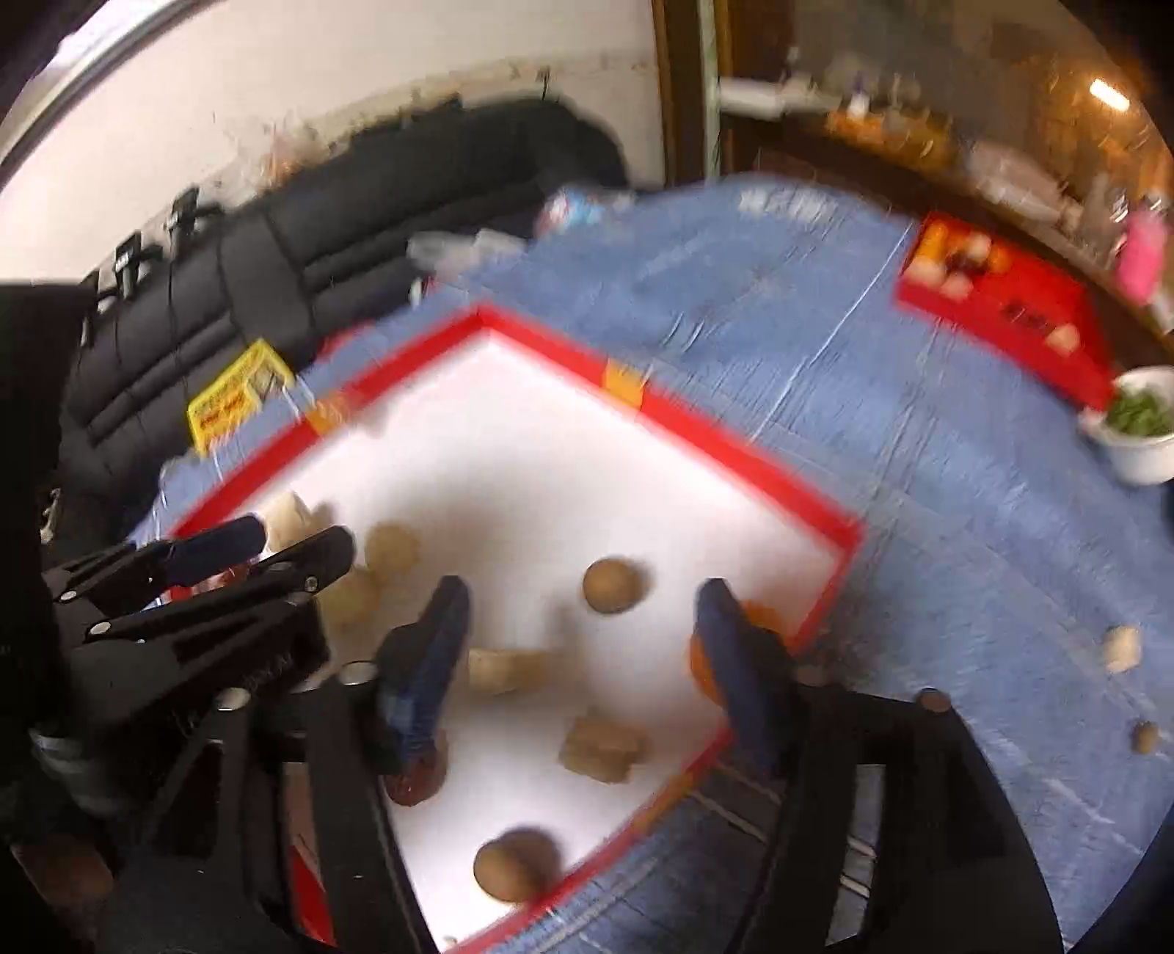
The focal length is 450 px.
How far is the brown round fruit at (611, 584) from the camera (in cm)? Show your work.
Real size ≈ 2.0 cm
Edge pixels: (605, 558), (619, 612)
Size in pixels = sqrt((619 - 605)^2 + (612 - 558)^2) = 56 px
Depth = focal length * real size / size in pixels = 450 * 2.0 / 56 = 16.1 cm
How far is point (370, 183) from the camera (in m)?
0.790
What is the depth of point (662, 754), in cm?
13.2
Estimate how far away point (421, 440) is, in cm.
23.5
